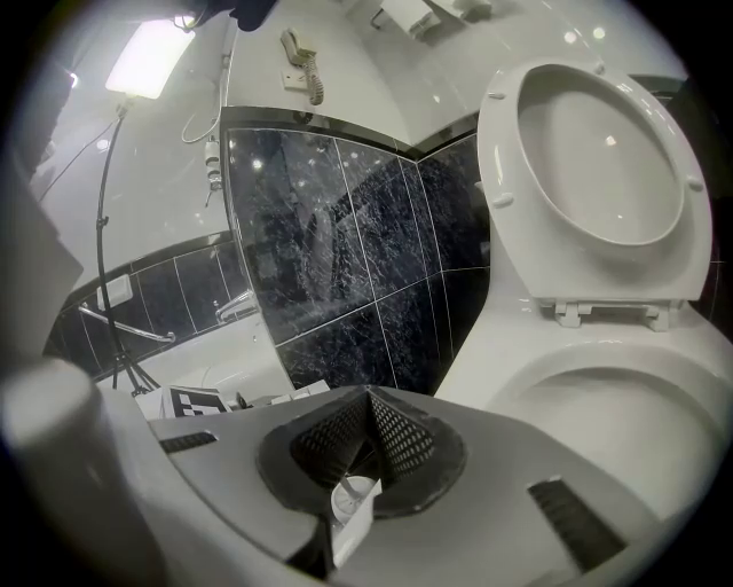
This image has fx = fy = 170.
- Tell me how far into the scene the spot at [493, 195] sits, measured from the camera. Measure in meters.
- It's about 0.202 m away.
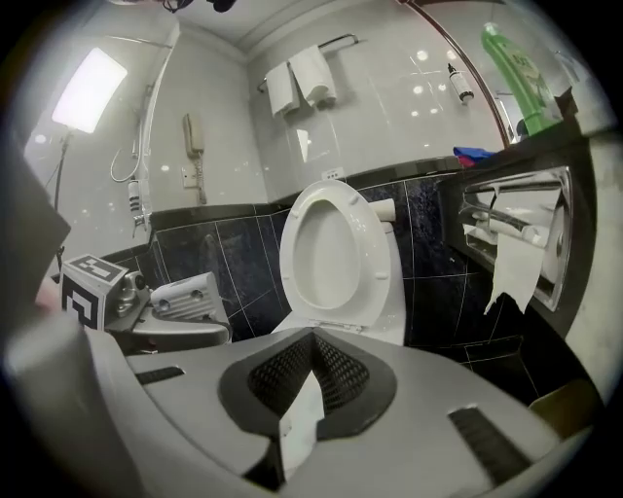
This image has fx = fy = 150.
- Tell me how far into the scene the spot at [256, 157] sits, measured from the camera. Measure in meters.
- It's about 0.736 m away.
